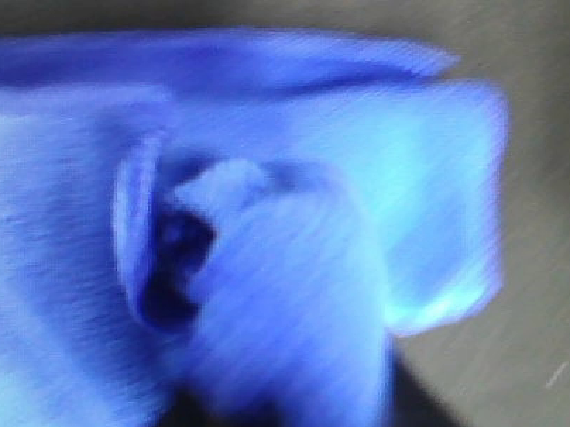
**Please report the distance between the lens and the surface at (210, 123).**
The camera is 192 mm from the surface at (210, 123).

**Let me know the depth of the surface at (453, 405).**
260 mm or so.

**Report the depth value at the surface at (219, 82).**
Roughly 195 mm.

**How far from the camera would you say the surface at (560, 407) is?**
Depth: 281 mm.

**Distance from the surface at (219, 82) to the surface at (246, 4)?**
Around 30 mm.

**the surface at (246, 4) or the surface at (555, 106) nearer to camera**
Should be the surface at (246, 4).

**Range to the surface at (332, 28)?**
I'd say 220 mm.

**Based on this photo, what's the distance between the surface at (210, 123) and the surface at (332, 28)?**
57 mm

